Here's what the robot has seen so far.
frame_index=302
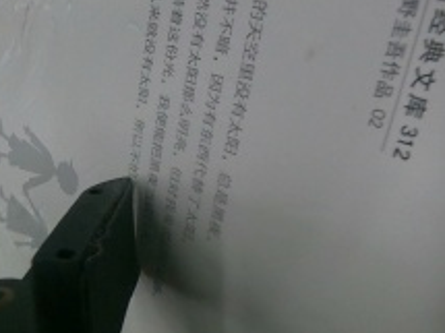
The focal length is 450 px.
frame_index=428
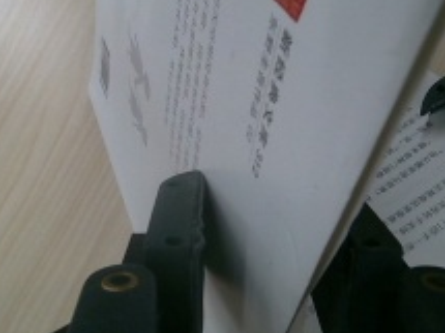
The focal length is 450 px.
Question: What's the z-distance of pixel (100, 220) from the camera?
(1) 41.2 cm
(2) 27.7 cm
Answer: (2)

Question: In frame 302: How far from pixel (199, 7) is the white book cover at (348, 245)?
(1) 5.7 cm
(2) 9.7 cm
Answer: (1)

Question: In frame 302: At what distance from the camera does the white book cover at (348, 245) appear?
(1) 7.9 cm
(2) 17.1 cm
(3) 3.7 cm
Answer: (1)

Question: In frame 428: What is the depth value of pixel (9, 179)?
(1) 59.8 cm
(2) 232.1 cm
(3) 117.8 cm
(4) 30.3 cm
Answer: (4)

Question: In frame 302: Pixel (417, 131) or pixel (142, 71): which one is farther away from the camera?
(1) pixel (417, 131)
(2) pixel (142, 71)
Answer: (2)

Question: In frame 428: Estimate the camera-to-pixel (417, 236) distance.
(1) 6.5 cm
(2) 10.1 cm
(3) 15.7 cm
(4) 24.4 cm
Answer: (3)

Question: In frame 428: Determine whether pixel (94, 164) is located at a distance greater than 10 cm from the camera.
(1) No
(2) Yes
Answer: (2)

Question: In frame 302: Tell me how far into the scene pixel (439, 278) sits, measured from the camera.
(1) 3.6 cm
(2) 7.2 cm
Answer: (2)

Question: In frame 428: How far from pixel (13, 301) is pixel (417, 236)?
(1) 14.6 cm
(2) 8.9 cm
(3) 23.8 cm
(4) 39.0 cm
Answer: (3)

